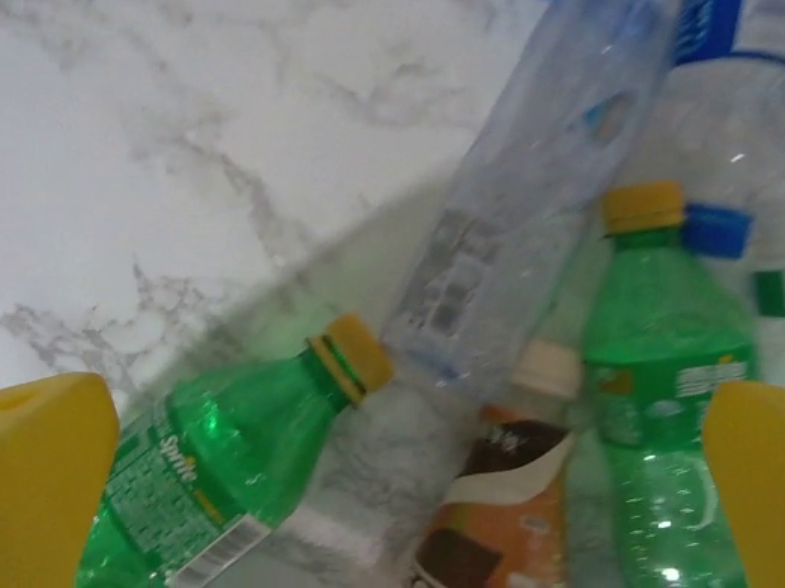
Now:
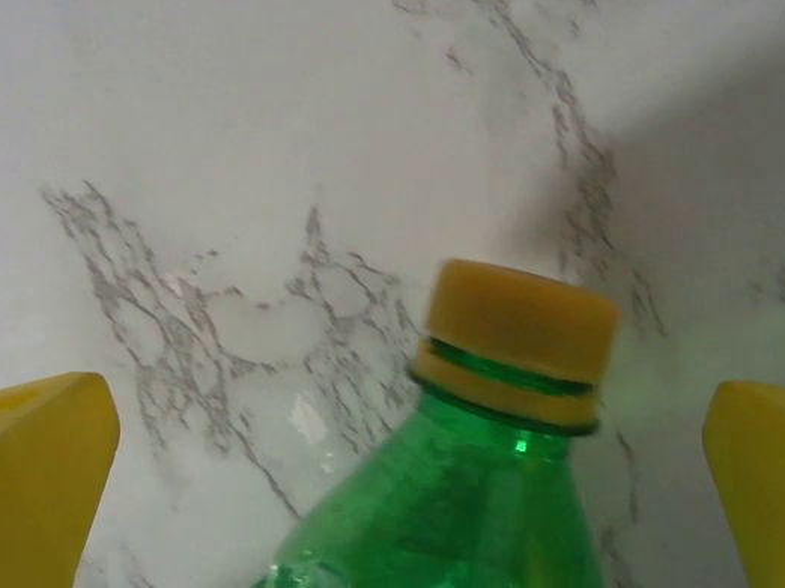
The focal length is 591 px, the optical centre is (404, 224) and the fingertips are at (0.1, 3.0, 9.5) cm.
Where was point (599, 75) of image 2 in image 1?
[237, 148]
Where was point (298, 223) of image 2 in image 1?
[129, 275]
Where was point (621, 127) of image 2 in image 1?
[258, 165]
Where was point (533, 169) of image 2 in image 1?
[227, 201]
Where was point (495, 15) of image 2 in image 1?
[180, 144]
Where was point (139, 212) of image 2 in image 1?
[48, 305]
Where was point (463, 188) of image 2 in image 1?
[200, 224]
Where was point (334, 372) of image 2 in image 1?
[178, 337]
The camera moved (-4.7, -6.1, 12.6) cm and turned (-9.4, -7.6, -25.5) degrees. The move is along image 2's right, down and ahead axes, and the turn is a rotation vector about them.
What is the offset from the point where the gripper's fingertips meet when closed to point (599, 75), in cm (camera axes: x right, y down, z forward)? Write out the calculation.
In image 1: (237, 148)
Lens distortion: small
Corrected for the turn = (237, 148) rotated by (9.4, 7.6, 25.5) degrees = (382, 3)
Disparity in x = 382 - 599 = -217 px
Pixels from centre = 382 - 404 = -22 px
Depth = (focal length · move right - pixels from centre · move ahead) / disparity = (591 · (-4.7) - (-22) · 12.6) / (-217) = (-2777.7 - (-277.2)) / (-217) = -2500.5 / (-217) = 11.5 cm
Right of the camera = (x - centre x) · depth / focal length = (599 - 404) · 11.5 / 591 = 3.8 cm
Down from the camera = (y - centre y) · depth / focal length = (75 - 224) · 11.5 / 591 = -2.9 cm
From the fingertips = (right, down, depth) - fingertips = (3.8, -2.9, 11.5) - (0.1, 3.0, 9.5) = (3.7, -5.9, 2.0) cm
Between the fingers? no
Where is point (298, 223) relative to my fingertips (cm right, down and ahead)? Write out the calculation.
In image 1: (129, 275)
Lens distortion: small
Corrected for the turn = (129, 275) rotated by (9.4, 7.6, 25.5) degrees = (239, 78)
Disparity in y = 78 - 223 = -145 px
Pixels from centre = 78 - 224 = -146 px
Depth = (focal length · move down - pixels from centre · move ahead) / disparity = (591 · (-6.1) - (-146) · 12.6) / (-145) = (-3605.1 - (-1839.6)) / (-145) = -1765.5 / (-145) = 12.2 cm
Right of the camera = (x - centre x) · depth / focal length = (298 - 404) · 12.2 / 591 = -2.2 cm
Down from the camera = (y - centre y) · depth / focal length = (223 - 224) · 12.2 / 591 = 0.0 cm
From the fingertips = (right, down, depth) - fingertips = (-2.2, 0.0, 12.2) - (0.1, 3.0, 9.5) = (-2.3, -3.0, 2.7) cm
Between the fingers? no
